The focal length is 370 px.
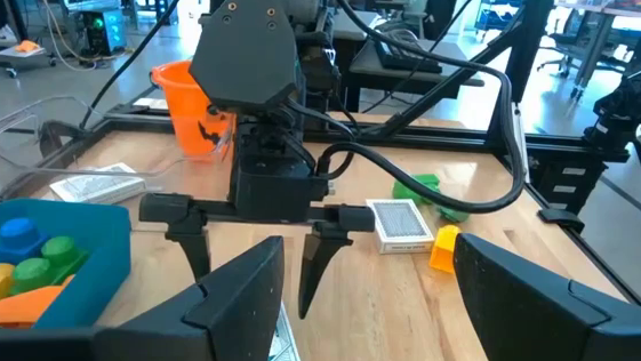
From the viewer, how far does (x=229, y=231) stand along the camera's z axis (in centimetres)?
45.3

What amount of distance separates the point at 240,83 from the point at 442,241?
301 millimetres

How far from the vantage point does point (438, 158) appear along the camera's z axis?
68.2 cm

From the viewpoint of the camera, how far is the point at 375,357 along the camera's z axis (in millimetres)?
317

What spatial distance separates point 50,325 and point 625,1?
473.7 cm

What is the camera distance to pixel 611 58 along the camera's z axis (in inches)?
145.12

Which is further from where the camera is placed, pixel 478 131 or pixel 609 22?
pixel 609 22

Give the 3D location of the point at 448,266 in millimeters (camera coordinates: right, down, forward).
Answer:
(145, 98, 413)

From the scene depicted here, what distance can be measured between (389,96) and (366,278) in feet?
2.236

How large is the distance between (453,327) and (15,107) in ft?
11.626

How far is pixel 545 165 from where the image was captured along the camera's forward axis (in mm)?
722

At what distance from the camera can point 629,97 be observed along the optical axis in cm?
65.2

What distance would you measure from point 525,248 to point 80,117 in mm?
703

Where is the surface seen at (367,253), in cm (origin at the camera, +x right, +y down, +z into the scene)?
(5.6, 8.6, 43.5)

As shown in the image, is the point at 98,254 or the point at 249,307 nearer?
the point at 249,307

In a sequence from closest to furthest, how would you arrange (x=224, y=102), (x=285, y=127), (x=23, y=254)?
(x=224, y=102)
(x=285, y=127)
(x=23, y=254)

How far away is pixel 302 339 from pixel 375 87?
30.88 inches

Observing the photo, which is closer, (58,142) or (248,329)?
(248,329)

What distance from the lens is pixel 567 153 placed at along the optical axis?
708 mm

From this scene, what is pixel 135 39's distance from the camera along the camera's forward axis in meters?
4.507

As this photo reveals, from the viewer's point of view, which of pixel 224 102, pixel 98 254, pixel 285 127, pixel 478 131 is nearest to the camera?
pixel 224 102

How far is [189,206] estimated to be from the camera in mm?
274

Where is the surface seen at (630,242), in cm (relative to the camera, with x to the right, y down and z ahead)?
(163.5, 32.9, 187.3)
